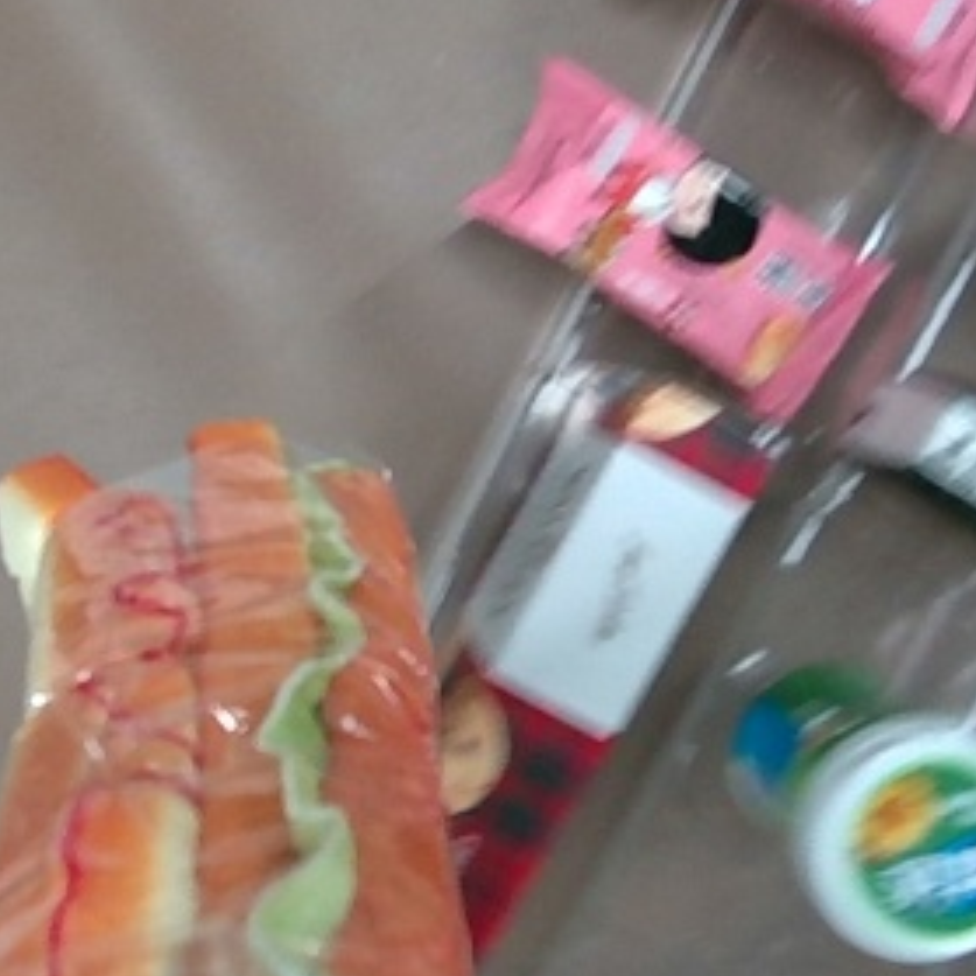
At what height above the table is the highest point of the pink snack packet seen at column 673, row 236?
7.0 cm
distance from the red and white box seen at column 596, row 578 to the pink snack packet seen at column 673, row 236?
11.1 cm
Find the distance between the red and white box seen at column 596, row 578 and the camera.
36.7 cm
